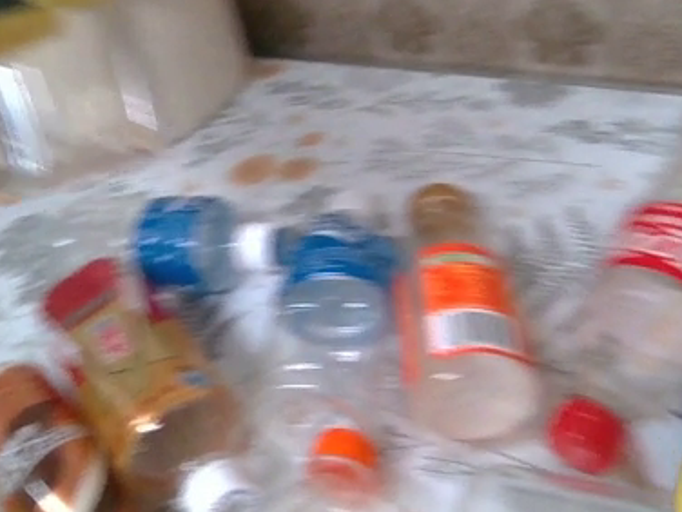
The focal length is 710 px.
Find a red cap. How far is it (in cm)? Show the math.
Position in the image: (588, 433)
Endpoints: (568, 464), (606, 407)
Span in the image = sqrt((606 - 568)^2 + (464 - 407)^2) = 69 px
True span ≈ 2.9 cm
Depth = focal length * true span / span in the image = 710 * 2.9 / 69 = 29.8 cm
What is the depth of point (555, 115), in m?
0.510
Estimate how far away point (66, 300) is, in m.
0.405
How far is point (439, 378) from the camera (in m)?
0.301
